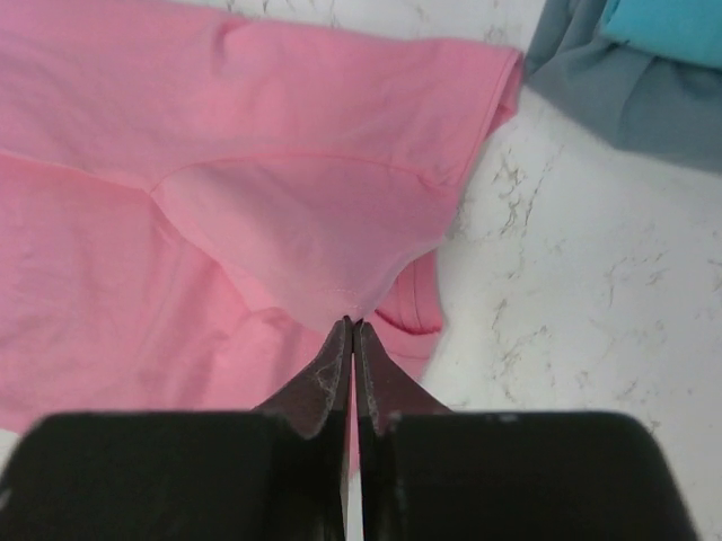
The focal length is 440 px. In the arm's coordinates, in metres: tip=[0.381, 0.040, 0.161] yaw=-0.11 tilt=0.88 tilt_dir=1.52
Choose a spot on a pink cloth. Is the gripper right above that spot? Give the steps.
Pink cloth: at (227, 183)
Spot straight below the gripper: (372, 306)
Error right in the picture ≈ -0.092 m
Error up in the picture ≈ 0.080 m
Picture right, in the arm's axes = (cos(yaw), sin(yaw)) = (cos(-0.11), sin(-0.11)) = (0.994, -0.110)
Picture up, in the arm's axes = (-sin(yaw), cos(yaw)) = (0.110, 0.994)
Move = error right * picture right + error up * picture up = -0.092 * (0.994, -0.110) + 0.080 * (0.110, 0.994) = (-0.083, 0.090) m
New position = tip + move = (0.381, 0.040) + (-0.083, 0.090) = (0.298, 0.130) m
Length of the move = sqrt((-0.083)^2 + 0.090^2) = 0.122 m
Lined up (within 0.02 m)? 0.122 >= 0.02, so no
